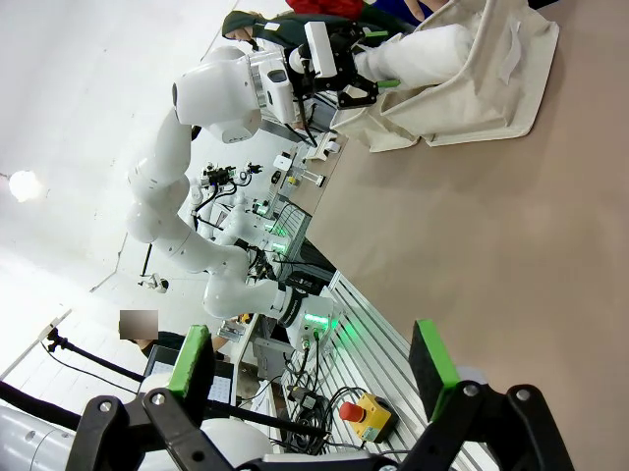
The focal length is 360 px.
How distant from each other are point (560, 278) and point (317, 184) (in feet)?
6.44

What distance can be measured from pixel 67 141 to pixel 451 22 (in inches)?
186.46

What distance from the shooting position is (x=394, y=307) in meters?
0.55

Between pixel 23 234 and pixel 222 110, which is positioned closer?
pixel 222 110

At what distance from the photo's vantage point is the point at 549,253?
312mm

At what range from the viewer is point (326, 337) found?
1.06 meters

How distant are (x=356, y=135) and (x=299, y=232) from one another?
133.7 centimetres

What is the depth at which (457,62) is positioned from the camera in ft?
1.33

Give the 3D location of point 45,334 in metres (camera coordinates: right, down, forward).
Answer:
(-0.566, 0.191, 0.578)

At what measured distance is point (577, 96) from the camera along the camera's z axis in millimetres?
323

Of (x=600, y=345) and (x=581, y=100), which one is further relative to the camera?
(x=581, y=100)

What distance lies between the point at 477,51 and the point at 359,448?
2.461 ft

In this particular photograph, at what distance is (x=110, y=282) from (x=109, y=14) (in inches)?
139.72

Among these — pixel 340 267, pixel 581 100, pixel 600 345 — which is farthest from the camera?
pixel 340 267

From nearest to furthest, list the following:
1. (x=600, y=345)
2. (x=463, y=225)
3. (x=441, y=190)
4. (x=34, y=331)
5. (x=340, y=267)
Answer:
(x=600, y=345) → (x=463, y=225) → (x=441, y=190) → (x=340, y=267) → (x=34, y=331)

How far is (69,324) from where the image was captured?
9.546ft

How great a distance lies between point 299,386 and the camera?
43.13 inches

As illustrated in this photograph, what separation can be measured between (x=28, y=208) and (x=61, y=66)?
1.94 meters

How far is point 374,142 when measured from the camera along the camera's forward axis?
861 millimetres

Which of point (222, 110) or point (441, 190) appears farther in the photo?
point (441, 190)

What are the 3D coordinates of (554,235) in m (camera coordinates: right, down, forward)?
(0.249, -0.007, 0.313)

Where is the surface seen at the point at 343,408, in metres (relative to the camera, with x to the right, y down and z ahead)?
(0.055, 0.324, 0.644)

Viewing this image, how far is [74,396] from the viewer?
210.3cm
